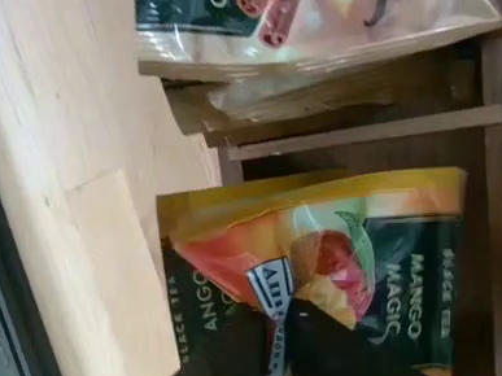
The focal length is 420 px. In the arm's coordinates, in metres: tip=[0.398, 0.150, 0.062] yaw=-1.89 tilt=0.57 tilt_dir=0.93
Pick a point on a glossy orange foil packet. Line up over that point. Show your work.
Glossy orange foil packet: at (332, 292)
Where the gripper would land: (345, 260)
Error right in the picture ≈ 0.016 m, after correcting for the viewing angle (in raw pixels, the point is left of the landing spot)
Error up in the picture ≈ 0.007 m, after correcting for the viewing angle (in raw pixels, the point is below the landing spot)
Picture right, in the arm's axes = (cos(yaw), sin(yaw)) = (cos(-1.89), sin(-1.89)) = (-0.314, -0.949)
Picture up, in the arm's axes = (-sin(yaw), cos(yaw)) = (0.949, -0.314)
Move = error right × picture right + error up × picture up = 0.016 × (-0.314, -0.949) + 0.007 × (0.949, -0.314) = (0.002, -0.017) m
Target = tip + move = (0.398, 0.150) + (0.002, -0.017) = (0.400, 0.133) m
Length of the move = √(0.002² + (-0.017)²) = 0.017 m
Already lined up (within 0.02 m)? 0.017 < 0.02, so yes
